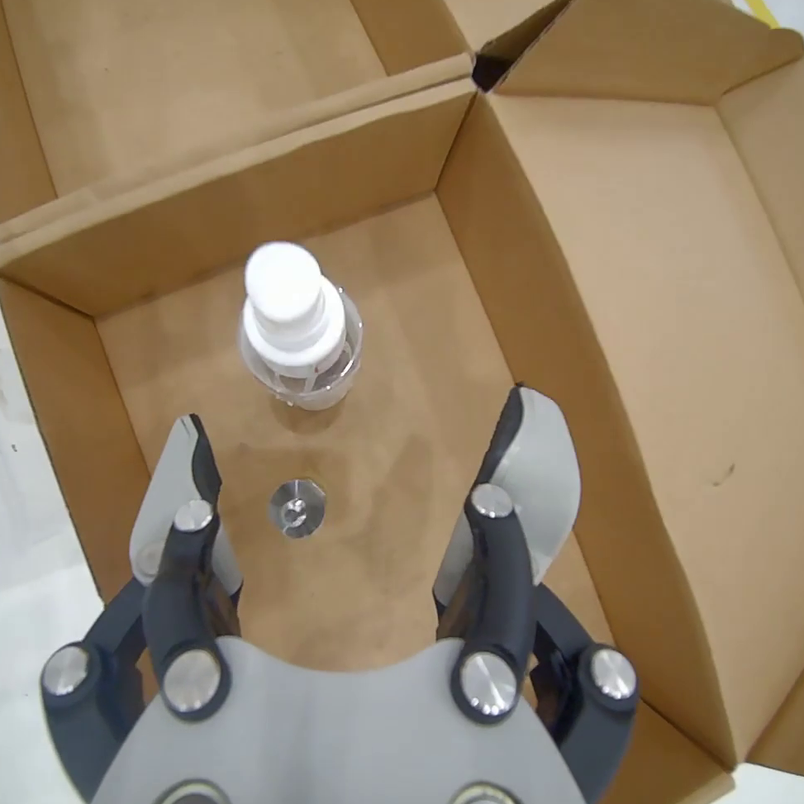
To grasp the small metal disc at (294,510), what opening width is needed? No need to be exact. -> 0.03 meters.
